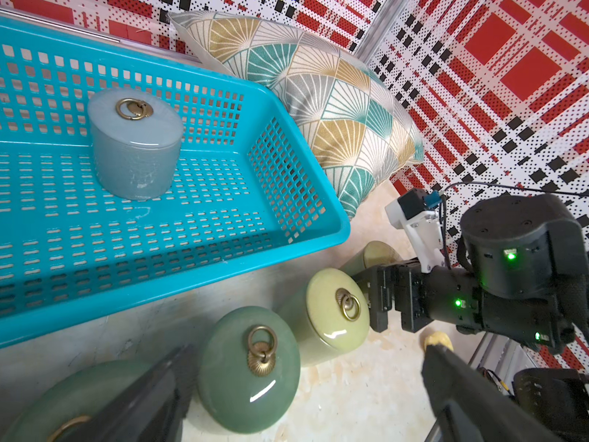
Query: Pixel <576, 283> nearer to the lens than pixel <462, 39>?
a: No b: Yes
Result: b
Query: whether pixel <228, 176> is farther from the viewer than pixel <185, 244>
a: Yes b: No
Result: a
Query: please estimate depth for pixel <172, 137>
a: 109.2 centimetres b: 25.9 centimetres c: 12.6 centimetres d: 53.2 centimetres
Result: b
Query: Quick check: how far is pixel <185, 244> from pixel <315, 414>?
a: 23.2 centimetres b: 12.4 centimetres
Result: a
